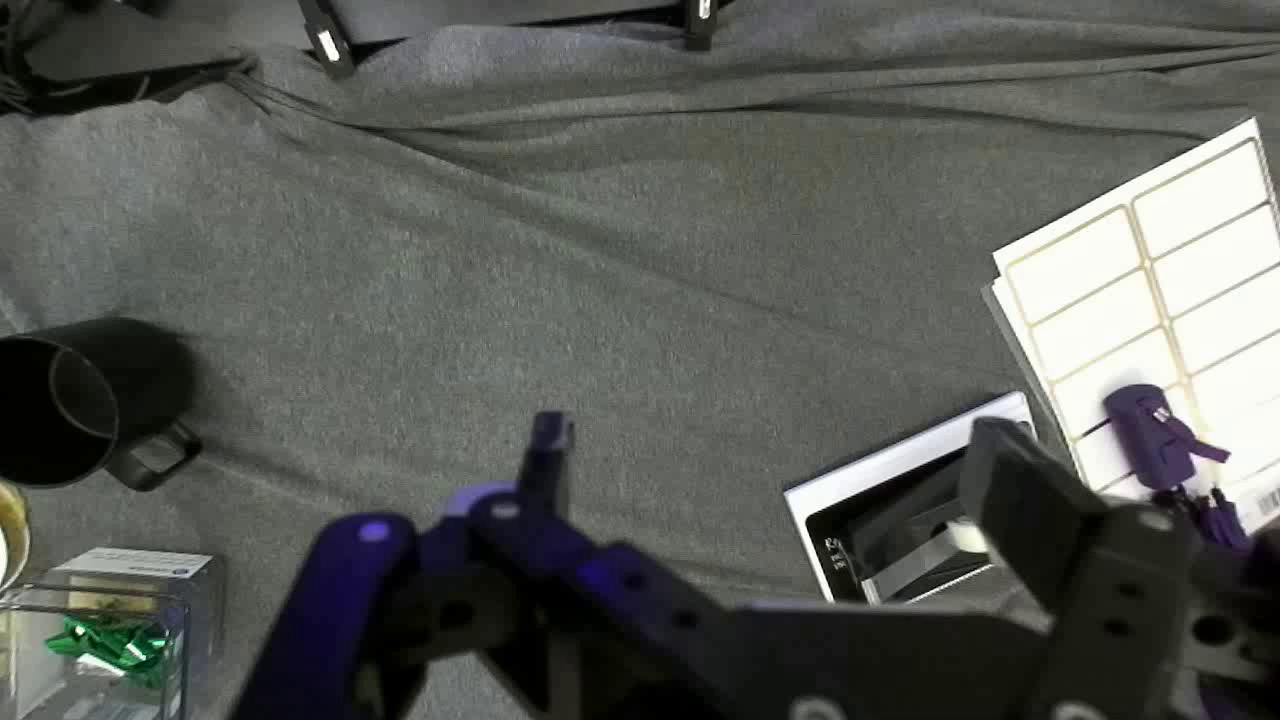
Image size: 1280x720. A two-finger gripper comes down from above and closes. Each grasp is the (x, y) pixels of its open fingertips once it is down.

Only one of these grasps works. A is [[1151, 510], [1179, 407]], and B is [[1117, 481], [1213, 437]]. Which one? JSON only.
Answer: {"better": "B", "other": "blocked"}

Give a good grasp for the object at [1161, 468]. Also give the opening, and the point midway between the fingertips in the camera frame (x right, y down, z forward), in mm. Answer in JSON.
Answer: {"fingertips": [[1108, 444], [1212, 436]], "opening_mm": 89, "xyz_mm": [405, 60, 572]}

